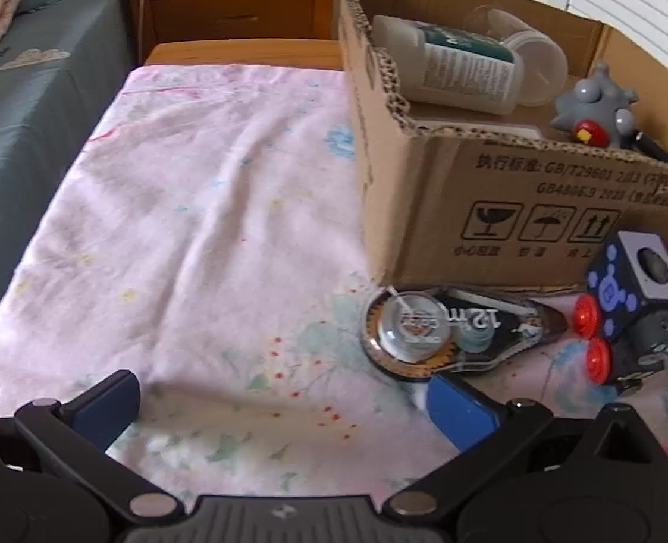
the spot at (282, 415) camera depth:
14 centimetres
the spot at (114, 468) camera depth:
7 centimetres
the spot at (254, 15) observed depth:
89 centimetres
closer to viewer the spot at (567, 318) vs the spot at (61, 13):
the spot at (567, 318)
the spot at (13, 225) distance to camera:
36 centimetres
